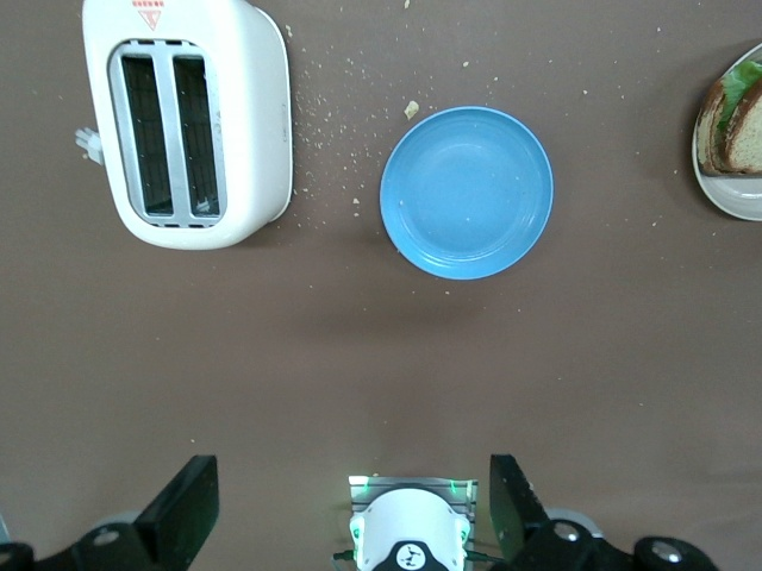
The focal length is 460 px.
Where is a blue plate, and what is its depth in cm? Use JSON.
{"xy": [467, 190], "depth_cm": 54.5}
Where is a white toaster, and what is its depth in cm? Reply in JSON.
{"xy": [188, 117], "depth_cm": 39.8}
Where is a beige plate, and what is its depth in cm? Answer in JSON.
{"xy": [722, 190], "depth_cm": 52.4}
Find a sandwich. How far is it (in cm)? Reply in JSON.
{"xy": [741, 113], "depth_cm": 44.8}
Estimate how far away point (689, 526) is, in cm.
72.2
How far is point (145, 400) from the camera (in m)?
0.669
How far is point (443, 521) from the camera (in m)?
0.670
